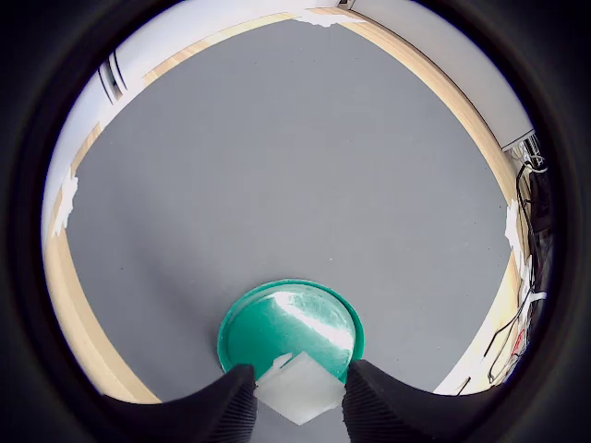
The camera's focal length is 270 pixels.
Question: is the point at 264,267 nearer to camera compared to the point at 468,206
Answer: yes

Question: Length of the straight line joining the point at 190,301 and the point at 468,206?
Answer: approximately 227 millimeters

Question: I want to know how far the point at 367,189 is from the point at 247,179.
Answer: approximately 76 millimeters

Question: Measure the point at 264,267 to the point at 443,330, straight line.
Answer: approximately 147 millimeters

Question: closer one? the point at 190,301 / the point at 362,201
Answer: the point at 190,301

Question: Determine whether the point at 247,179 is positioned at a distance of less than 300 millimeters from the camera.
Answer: yes

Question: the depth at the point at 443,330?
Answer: approximately 155 millimeters

